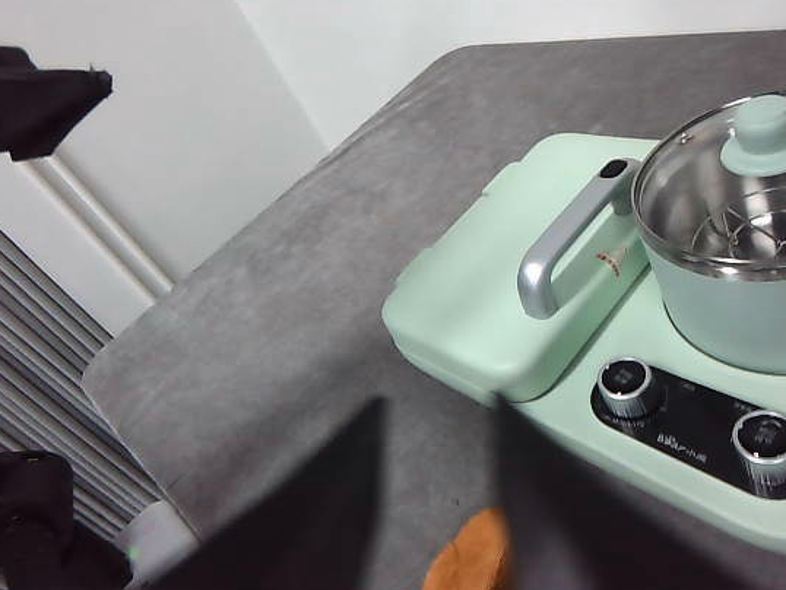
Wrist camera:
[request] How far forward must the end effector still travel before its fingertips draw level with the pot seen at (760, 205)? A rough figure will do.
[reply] Around 27 cm.
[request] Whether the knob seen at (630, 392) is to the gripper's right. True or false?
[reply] True.
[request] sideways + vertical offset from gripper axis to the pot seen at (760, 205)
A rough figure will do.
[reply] Right 19 cm, then down 4 cm.
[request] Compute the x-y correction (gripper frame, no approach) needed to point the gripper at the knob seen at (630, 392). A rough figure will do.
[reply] Right 12 cm, then down 14 cm.
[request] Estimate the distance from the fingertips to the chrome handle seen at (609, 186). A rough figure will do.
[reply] Around 36 cm.
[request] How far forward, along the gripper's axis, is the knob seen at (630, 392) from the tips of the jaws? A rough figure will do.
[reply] Around 23 cm.
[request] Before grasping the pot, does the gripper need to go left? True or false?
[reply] False.
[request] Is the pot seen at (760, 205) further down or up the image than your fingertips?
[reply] Up.
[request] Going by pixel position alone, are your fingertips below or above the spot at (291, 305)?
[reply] Below.
